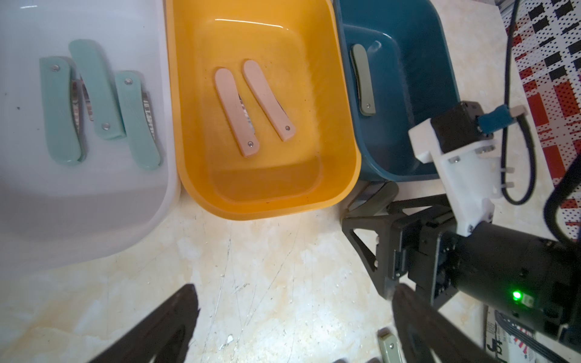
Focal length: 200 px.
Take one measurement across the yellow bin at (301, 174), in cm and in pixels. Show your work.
Actual span ≈ 16.3 cm
Edges: (172, 112), (347, 99)
Span in the image = sqrt((347 - 172)^2 + (112 - 99)^2) = 175 px
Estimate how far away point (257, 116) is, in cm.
24.3
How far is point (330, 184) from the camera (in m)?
0.222
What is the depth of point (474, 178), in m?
0.160
